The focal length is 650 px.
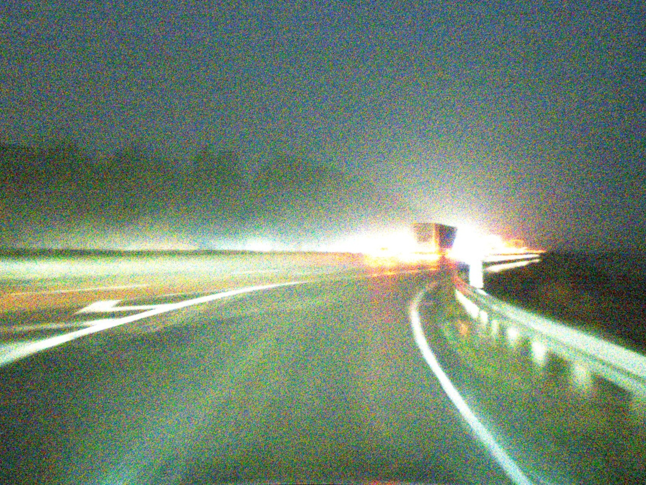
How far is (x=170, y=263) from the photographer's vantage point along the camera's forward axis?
128 feet

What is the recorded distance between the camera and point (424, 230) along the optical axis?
6667 centimetres

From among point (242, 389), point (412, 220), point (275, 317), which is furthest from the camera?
point (412, 220)

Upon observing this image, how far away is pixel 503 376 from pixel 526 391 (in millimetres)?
925

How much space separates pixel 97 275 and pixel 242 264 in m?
15.2

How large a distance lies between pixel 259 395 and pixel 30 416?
2116 mm

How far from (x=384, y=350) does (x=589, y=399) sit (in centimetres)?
343

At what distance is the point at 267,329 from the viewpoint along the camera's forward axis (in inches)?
447

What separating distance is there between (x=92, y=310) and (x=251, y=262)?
115ft

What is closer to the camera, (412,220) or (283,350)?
(283,350)

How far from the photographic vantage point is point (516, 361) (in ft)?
28.1

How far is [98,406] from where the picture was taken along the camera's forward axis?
5576 mm

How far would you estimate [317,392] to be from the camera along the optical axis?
6.75 m

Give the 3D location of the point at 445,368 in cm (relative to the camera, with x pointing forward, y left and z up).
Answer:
(828, -154, -152)

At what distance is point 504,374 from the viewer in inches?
322

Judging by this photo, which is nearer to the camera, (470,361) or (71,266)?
(470,361)

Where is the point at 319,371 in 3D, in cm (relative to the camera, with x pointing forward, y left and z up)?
(770, 5, -145)

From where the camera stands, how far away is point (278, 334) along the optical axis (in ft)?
35.2

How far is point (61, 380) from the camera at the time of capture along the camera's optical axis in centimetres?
670

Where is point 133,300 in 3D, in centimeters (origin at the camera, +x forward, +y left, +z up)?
(1604, 468, -138)

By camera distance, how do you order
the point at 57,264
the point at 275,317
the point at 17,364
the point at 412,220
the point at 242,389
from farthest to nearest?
the point at 412,220 → the point at 57,264 → the point at 275,317 → the point at 17,364 → the point at 242,389

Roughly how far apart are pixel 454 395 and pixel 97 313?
8.79 m

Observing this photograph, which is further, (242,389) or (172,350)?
(172,350)
